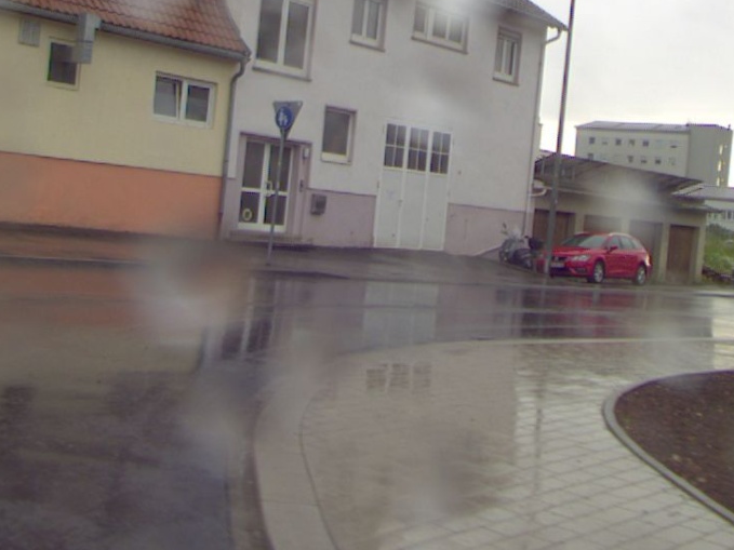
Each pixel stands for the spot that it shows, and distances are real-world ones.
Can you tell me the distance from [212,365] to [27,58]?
7747 millimetres

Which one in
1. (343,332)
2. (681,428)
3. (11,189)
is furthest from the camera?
(343,332)

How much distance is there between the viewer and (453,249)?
29.5 meters

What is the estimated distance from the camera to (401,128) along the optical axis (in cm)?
2730

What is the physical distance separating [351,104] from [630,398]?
1751 centimetres

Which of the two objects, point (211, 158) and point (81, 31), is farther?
point (211, 158)

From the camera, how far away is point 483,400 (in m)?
8.53

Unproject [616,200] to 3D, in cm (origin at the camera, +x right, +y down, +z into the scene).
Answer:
(839, -244, 3593)

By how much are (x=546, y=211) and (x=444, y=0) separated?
824 cm

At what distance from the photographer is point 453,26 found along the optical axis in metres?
28.8

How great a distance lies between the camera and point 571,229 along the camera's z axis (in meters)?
34.4

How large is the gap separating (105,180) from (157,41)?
2.91m

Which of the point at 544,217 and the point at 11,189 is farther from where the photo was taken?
the point at 544,217

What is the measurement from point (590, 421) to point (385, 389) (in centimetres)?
164

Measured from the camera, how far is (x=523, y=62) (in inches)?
1221

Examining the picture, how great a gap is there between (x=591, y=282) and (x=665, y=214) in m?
10.6

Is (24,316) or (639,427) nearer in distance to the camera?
(639,427)

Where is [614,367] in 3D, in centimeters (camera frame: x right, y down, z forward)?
(260, 93, 1129)

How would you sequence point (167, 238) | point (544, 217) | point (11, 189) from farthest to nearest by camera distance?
1. point (544, 217)
2. point (167, 238)
3. point (11, 189)

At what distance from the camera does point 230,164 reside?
23268 millimetres

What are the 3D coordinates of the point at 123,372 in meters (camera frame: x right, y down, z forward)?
(-4.96, 1.88, 21.83)

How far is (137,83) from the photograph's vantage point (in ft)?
69.9

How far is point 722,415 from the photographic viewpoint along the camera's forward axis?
9005 mm
